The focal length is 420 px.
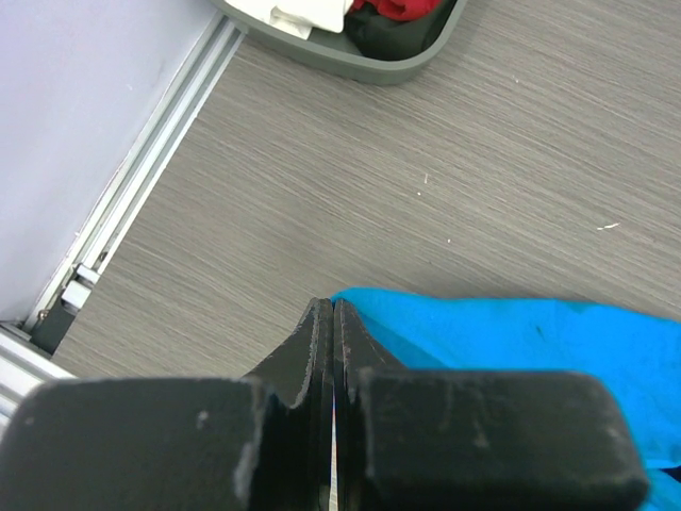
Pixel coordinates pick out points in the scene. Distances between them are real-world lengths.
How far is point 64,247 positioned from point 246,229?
0.656ft

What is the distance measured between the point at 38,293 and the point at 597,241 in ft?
1.894

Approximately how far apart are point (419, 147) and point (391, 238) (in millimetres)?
100

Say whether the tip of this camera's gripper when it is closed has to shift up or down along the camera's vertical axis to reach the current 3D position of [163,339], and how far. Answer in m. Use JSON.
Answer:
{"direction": "down", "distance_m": 0.061}

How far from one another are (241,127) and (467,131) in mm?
234

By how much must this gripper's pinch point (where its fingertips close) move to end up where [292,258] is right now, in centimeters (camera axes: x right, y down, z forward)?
(-4.5, -1.8, 26.4)

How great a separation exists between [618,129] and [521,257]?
171mm

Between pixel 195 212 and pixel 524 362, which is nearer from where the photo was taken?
pixel 524 362

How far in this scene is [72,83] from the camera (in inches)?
14.33

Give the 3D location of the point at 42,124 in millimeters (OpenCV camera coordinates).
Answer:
(-258, -115, 356)

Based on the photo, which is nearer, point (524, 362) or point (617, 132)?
point (524, 362)

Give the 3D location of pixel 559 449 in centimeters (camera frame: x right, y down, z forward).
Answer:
(1.6, 1.4, 3.1)

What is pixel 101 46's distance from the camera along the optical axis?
373 millimetres

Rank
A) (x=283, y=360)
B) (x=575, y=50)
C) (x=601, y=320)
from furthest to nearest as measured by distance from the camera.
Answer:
1. (x=575, y=50)
2. (x=601, y=320)
3. (x=283, y=360)

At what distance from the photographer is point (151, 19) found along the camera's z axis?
410 millimetres

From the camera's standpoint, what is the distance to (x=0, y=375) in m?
0.397

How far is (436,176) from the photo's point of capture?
42.2 cm

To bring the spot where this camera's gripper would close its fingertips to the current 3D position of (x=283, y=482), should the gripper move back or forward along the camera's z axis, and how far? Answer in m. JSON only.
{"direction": "back", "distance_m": 0.103}

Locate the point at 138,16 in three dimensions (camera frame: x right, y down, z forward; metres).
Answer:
(-0.193, -0.230, 0.394)

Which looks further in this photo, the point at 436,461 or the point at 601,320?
the point at 601,320

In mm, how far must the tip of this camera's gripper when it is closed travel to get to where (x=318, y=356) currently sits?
58

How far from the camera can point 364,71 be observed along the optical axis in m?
0.398

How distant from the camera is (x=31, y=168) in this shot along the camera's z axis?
36.6cm

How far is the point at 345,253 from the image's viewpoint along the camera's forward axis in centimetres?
41.3

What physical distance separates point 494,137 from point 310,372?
16.03 inches

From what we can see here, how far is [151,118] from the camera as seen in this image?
0.451 m

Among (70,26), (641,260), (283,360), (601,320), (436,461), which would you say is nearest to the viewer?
(436,461)
